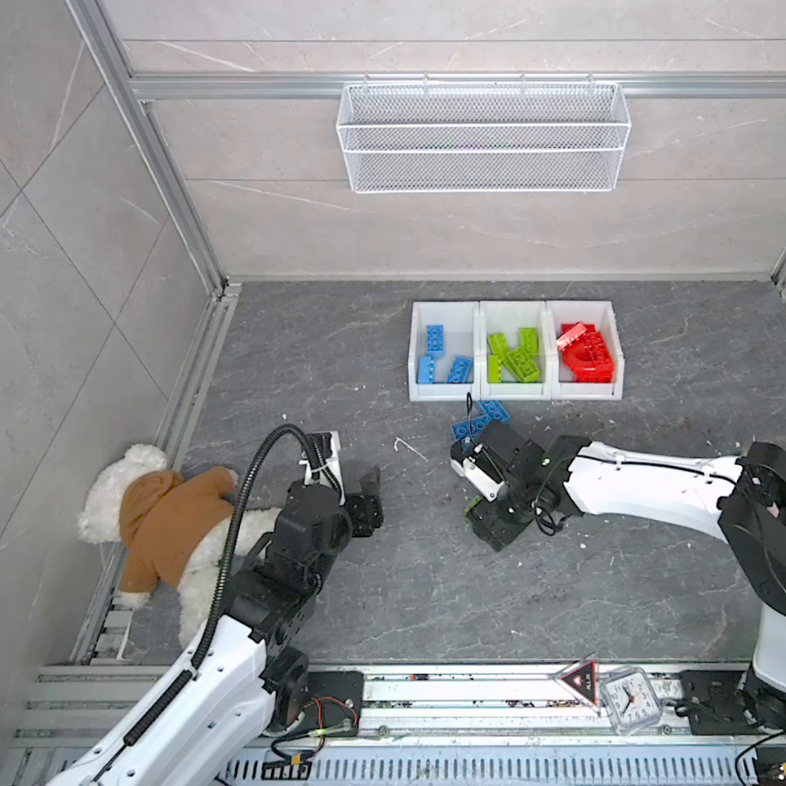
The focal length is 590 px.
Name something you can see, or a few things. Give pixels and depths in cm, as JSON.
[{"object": "white wire mesh basket", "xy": [547, 144], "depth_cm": 90.0}]
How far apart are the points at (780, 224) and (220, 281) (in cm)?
114.6
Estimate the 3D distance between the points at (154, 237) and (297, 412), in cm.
40.4
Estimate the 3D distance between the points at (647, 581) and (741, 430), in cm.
32.3
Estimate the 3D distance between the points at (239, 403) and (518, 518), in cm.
55.9
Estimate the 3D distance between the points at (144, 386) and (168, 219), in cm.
31.2
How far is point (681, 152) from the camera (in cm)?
104.5
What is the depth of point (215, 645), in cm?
55.0
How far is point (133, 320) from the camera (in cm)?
97.8
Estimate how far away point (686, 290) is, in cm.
121.7
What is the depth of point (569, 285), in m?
1.226
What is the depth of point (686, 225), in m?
1.176
